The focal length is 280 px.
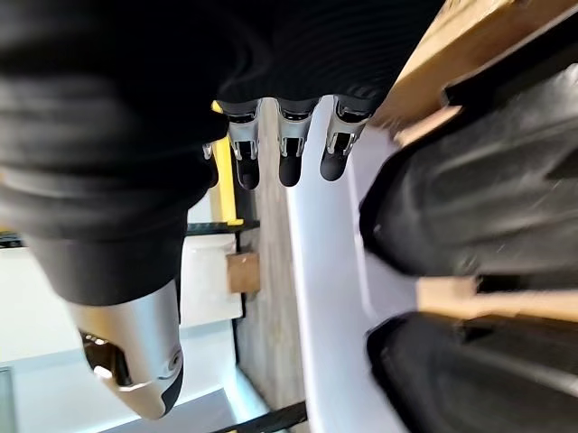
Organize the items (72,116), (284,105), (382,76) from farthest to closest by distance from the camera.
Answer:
(284,105) > (382,76) > (72,116)

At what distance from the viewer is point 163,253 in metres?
0.064

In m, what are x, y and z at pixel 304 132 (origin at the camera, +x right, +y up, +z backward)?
(0.015, 0.050, -0.145)

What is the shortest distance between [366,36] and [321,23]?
12 millimetres

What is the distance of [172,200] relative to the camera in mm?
58

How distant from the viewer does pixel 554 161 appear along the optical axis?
0.191 meters

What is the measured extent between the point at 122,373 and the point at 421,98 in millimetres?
309

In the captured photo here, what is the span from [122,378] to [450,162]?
0.296 m

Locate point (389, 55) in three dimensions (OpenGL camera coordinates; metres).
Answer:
(0.028, 0.043, -0.070)

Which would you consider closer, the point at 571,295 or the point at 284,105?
the point at 284,105

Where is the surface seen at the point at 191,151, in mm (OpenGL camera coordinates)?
(-17, 16, -58)

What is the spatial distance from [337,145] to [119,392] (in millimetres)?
131

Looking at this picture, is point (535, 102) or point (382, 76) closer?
point (382, 76)

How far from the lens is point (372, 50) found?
67 millimetres

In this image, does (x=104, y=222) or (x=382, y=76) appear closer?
(x=104, y=222)

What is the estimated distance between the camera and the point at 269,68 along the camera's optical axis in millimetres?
67

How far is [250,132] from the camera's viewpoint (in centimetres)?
14.4

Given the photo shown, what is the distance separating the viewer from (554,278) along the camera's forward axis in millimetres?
192

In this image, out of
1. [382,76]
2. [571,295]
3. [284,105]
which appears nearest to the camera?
[382,76]

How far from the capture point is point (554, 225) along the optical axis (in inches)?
7.42

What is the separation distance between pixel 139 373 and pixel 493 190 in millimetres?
268

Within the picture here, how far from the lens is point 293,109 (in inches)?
4.67

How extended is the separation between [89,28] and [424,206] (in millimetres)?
314
